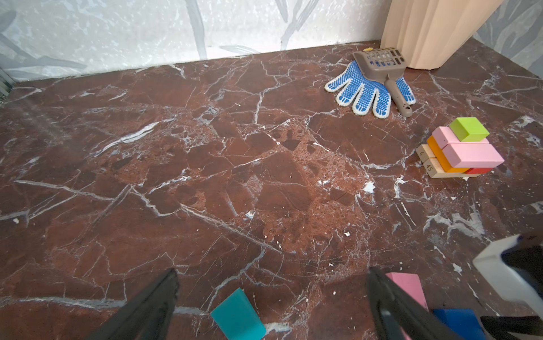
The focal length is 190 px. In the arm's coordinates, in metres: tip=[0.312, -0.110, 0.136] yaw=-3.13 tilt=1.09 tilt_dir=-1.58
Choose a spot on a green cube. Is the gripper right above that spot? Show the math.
Green cube: pixel (469, 129)
Spot straight below the gripper: (265, 298)
Error right in the image ~ 0.276 m
Error up in the image ~ 0.175 m
Image right, in the arm's axes = (cos(yaw), sin(yaw)) = (cos(-3.13), sin(-3.13)) = (-1.000, -0.012)
Image up, in the arm's axes = (-sin(yaw), cos(yaw)) = (0.012, -1.000)
Move = error right * image right + error up * image up = 0.276 * (-1.000, -0.012) + 0.175 * (0.012, -1.000) = (-0.274, -0.178) m
Goal = tip + move = (0.312, -0.110) + (-0.274, -0.178) = (0.038, -0.288) m
Length of the move = sqrt((-0.274)**2 + (-0.178)**2) = 0.327 m
Lined up (within 0.02 m)? 0.327 >= 0.02, so no
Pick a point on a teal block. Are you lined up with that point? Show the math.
Teal block: pixel (237, 316)
Spot straight below the gripper: (265, 298)
Error right in the image ~ -0.024 m
Error up in the image ~ -0.014 m
Image right, in the arm's axes = (cos(yaw), sin(yaw)) = (cos(-3.13), sin(-3.13)) = (-1.000, -0.012)
Image up, in the arm's axes = (-sin(yaw), cos(yaw)) = (0.012, -1.000)
Move = error right * image right + error up * image up = -0.024 * (-1.000, -0.012) + (-0.014) * (0.012, -1.000) = (0.024, 0.014) m
Goal = tip + move = (0.312, -0.110) + (0.024, 0.014) = (0.336, -0.096) m
Length of the move = sqrt(0.024**2 + 0.014**2) = 0.028 m
Lined up (within 0.02 m)? 0.028 >= 0.02, so no
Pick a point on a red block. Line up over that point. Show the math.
Red block: pixel (477, 170)
Spot straight below the gripper: (265, 298)
Error right in the image ~ 0.300 m
Error up in the image ~ 0.138 m
Image right, in the arm's axes = (cos(yaw), sin(yaw)) = (cos(-3.13), sin(-3.13)) = (-1.000, -0.012)
Image up, in the arm's axes = (-sin(yaw), cos(yaw)) = (0.012, -1.000)
Move = error right * image right + error up * image up = 0.300 * (-1.000, -0.012) + 0.138 * (0.012, -1.000) = (-0.298, -0.142) m
Goal = tip + move = (0.312, -0.110) + (-0.298, -0.142) = (0.014, -0.252) m
Length of the move = sqrt((-0.298)**2 + (-0.142)**2) = 0.330 m
Lined up to begin with (within 0.02 m)? 0.330 >= 0.02, so no
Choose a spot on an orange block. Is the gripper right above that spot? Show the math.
Orange block: pixel (440, 157)
Spot straight below the gripper: (265, 298)
Error right in the image ~ 0.258 m
Error up in the image ~ 0.159 m
Image right, in the arm's axes = (cos(yaw), sin(yaw)) = (cos(-3.13), sin(-3.13)) = (-1.000, -0.012)
Image up, in the arm's axes = (-sin(yaw), cos(yaw)) = (0.012, -1.000)
Move = error right * image right + error up * image up = 0.258 * (-1.000, -0.012) + 0.159 * (0.012, -1.000) = (-0.256, -0.162) m
Goal = tip + move = (0.312, -0.110) + (-0.256, -0.162) = (0.056, -0.272) m
Length of the move = sqrt((-0.256)**2 + (-0.162)**2) = 0.303 m
Lined up (within 0.02 m)? 0.303 >= 0.02, so no
